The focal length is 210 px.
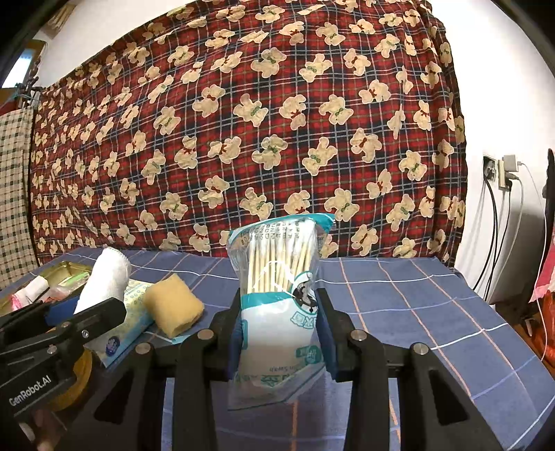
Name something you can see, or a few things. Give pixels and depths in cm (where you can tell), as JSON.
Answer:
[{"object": "yellow sponge roll", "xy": [173, 305], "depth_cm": 22.1}, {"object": "wall socket", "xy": [500, 173]}]

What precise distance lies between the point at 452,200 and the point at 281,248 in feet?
1.613

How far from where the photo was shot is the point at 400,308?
0.897 ft

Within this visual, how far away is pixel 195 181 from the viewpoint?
432 mm

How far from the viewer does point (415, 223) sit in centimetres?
43.1

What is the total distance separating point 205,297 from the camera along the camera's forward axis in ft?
1.041

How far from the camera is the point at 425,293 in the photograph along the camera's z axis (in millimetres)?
300

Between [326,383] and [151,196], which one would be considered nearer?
[326,383]

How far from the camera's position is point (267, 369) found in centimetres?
8.2

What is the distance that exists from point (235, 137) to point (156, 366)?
0.429 meters

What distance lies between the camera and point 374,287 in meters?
0.341

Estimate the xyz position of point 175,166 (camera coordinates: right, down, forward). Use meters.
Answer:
(-0.234, -0.162, 0.419)

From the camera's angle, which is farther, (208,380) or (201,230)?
(201,230)

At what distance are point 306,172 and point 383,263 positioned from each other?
0.258 metres

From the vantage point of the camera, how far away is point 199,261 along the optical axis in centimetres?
45.2

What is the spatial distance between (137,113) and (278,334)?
0.576 metres

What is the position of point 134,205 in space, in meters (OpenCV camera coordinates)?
(-0.377, -0.085, 0.454)
